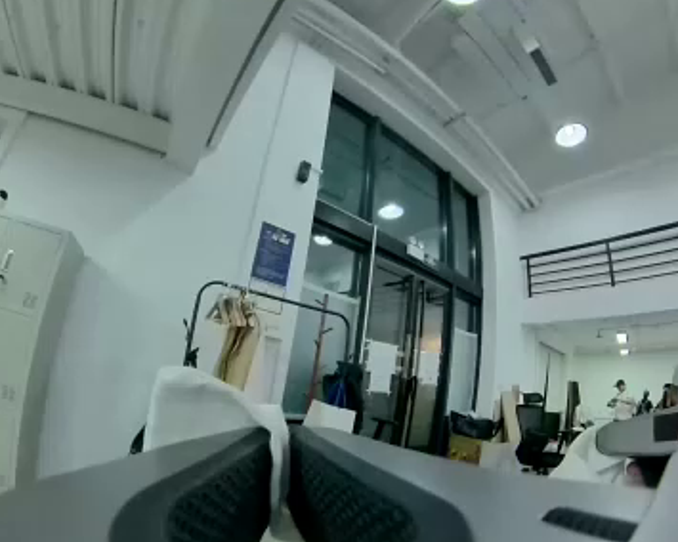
> Along the viewing direction, how far away is point (46, 363)?
1.01 m
> How far off is point (86, 245) from point (419, 285)?
3.54 m
> point (306, 229) vs point (543, 285), which is further away
Point (543, 285)
> Work out how far point (419, 285) is from the camera's viewpoint.
3.78 m
> Judging by depth only, is point (402, 42) nearer to the viewer than point (86, 245)? Yes or no?
No
